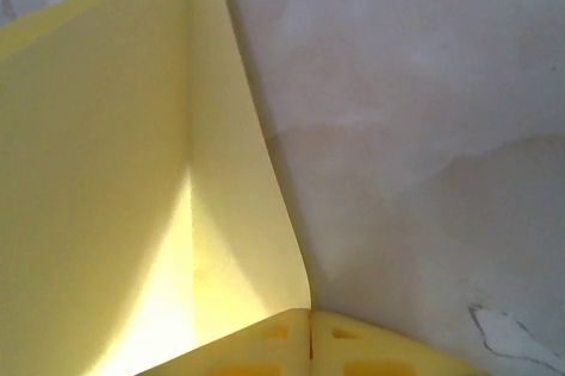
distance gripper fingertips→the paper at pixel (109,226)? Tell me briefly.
The distance separating the paper at pixel (109,226) from the fingertips is 44 mm.

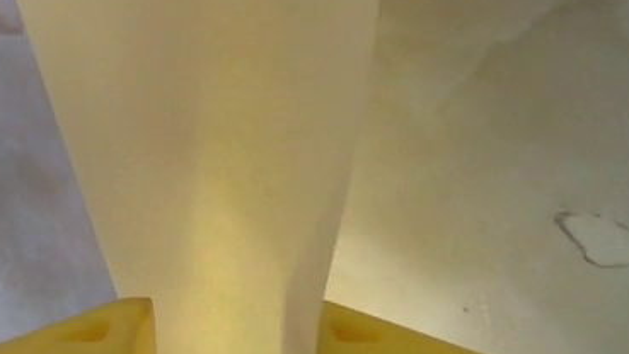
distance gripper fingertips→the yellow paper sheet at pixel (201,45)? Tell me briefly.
The distance separating the yellow paper sheet at pixel (201,45) from the fingertips is 48 mm.

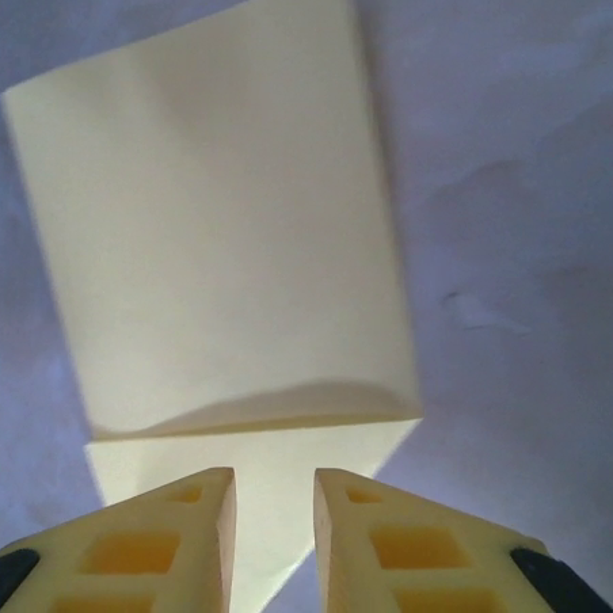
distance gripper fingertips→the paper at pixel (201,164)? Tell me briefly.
The distance separating the paper at pixel (201,164) from the fingertips is 94 mm.

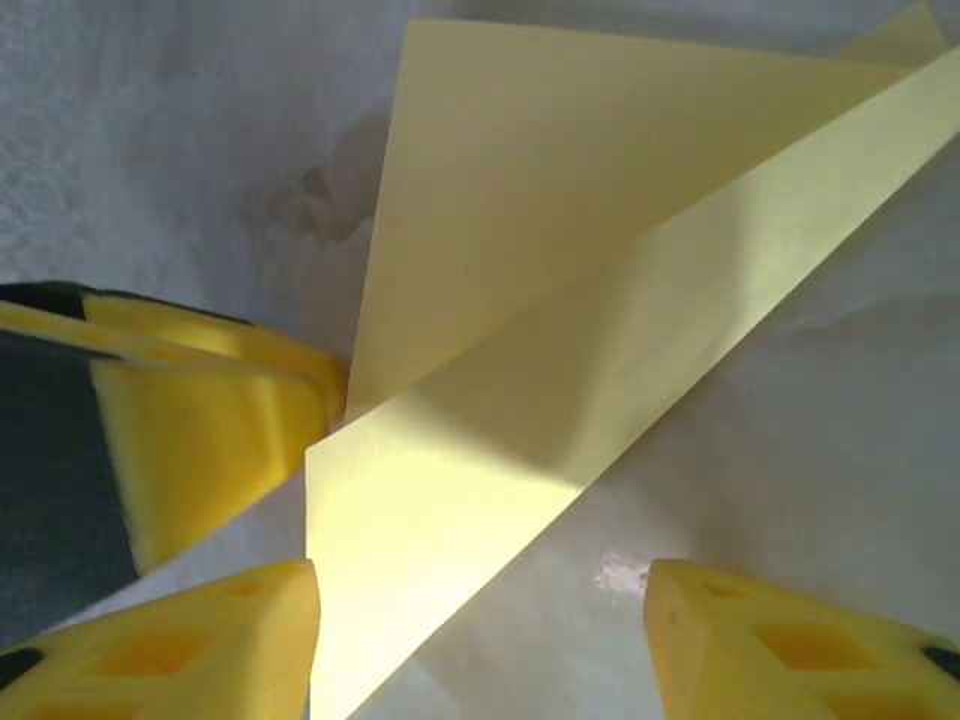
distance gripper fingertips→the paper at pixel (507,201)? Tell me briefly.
The distance separating the paper at pixel (507,201) from the fingertips is 68 mm.

